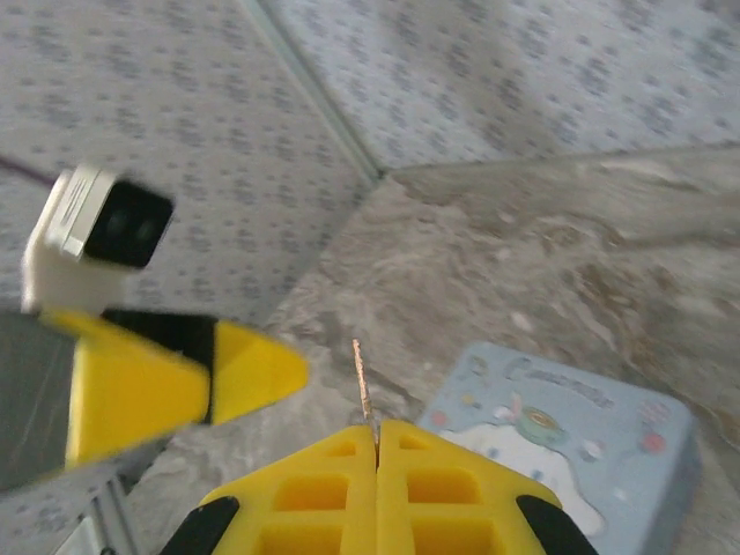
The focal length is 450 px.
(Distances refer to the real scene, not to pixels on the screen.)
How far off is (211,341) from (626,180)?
0.507 metres

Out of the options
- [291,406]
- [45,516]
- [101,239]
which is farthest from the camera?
[45,516]

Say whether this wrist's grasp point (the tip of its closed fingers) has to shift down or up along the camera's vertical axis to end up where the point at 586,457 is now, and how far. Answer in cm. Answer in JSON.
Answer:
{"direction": "down", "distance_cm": 8.0}

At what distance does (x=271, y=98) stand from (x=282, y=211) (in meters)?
0.198

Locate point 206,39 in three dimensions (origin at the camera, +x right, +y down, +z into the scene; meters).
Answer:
(-0.266, -0.379, 0.717)

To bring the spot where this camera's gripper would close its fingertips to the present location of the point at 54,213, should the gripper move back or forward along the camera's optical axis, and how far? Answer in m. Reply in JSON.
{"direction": "forward", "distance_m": 0.081}

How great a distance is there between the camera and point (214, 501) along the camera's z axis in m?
0.064

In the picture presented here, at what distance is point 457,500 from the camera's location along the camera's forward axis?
73mm

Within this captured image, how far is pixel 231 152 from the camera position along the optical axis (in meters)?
0.766

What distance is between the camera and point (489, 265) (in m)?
0.564

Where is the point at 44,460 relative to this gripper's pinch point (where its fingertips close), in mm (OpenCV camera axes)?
(-85, 11, 21)

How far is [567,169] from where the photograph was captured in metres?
0.603

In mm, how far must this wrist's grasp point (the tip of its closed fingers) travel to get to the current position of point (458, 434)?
278

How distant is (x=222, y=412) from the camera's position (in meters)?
0.225

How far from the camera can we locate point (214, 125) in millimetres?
742

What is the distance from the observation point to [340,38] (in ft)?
2.322

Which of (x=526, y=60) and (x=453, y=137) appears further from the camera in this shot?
(x=453, y=137)

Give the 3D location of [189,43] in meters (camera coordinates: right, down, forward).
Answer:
(-0.288, -0.366, 0.702)

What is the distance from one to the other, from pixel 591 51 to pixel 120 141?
634 millimetres

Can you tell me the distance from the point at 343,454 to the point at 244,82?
80.3cm

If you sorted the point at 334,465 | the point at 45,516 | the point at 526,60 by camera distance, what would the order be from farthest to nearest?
the point at 45,516
the point at 526,60
the point at 334,465

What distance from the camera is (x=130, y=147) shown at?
66.9 cm

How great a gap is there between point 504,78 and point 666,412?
452 mm

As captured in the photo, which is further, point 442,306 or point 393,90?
point 393,90

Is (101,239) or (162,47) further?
(162,47)

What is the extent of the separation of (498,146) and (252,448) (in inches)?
21.77

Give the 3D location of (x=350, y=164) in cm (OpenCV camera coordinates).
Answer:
(-4.4, -22.7, 91.5)
